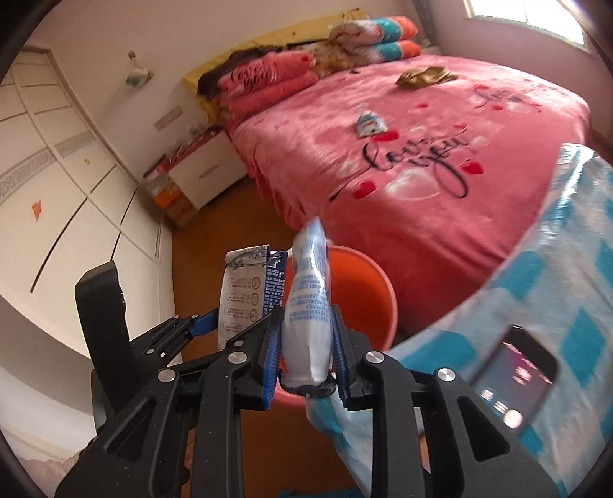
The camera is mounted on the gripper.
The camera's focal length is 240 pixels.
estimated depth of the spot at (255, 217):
1.42 metres.
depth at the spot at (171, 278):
1.38 metres.
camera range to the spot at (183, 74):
1.30 metres.
